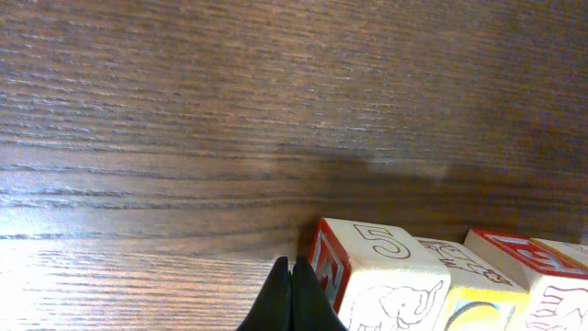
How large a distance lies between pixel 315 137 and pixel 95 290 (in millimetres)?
86

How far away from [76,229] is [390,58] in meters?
0.109

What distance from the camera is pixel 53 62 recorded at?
0.077m

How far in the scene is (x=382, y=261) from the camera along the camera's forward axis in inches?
3.16

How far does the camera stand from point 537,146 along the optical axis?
11.3 cm

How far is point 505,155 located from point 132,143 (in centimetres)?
12.9

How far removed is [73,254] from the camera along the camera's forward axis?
0.298 feet

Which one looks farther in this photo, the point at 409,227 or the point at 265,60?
the point at 409,227

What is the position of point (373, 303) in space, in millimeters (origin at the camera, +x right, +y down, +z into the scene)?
(21, 37, 79)

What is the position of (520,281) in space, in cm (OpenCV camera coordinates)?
(7.2, 3.7, 9.5)

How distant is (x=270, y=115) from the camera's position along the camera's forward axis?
0.091m

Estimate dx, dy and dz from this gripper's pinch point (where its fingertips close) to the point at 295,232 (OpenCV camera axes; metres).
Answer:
(0.001, -0.011, 0.008)

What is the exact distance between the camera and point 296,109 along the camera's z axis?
92 millimetres

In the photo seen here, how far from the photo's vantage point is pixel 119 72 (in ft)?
0.263

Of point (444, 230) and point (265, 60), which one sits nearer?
point (265, 60)

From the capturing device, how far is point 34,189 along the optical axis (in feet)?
0.276

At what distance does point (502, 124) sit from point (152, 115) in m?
0.118

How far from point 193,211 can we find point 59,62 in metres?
0.053

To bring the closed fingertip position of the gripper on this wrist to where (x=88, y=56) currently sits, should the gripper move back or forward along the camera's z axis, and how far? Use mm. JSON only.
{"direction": "back", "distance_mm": 17}

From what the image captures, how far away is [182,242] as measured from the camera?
96mm

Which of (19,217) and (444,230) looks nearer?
(19,217)

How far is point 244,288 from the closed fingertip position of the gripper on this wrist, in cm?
2.1

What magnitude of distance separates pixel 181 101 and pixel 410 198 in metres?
0.083

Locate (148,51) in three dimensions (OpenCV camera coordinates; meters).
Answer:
(-0.040, -0.031, 0.080)

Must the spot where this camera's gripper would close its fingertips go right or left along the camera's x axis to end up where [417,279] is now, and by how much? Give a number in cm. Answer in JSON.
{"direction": "right", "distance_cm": 3.4}
